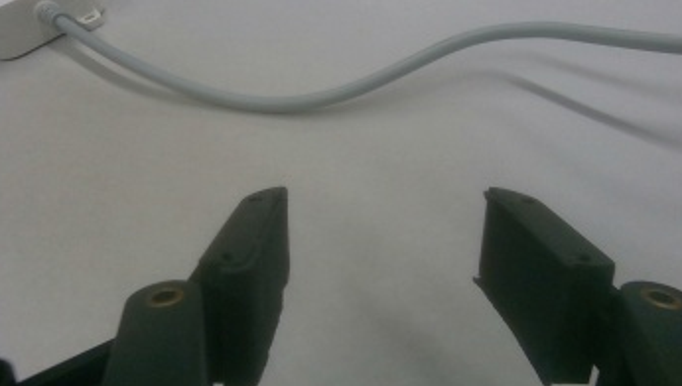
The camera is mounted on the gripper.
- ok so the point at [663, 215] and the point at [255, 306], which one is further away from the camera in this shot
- The point at [663, 215].
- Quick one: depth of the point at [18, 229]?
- 0.179 m.
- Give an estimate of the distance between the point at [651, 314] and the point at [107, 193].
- 0.194 m.
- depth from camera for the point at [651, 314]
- 0.062 m.
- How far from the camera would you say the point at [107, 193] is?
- 0.187 m.
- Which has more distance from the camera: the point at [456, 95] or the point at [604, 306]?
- The point at [456, 95].
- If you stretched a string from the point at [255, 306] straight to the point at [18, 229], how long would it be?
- 0.159 m.
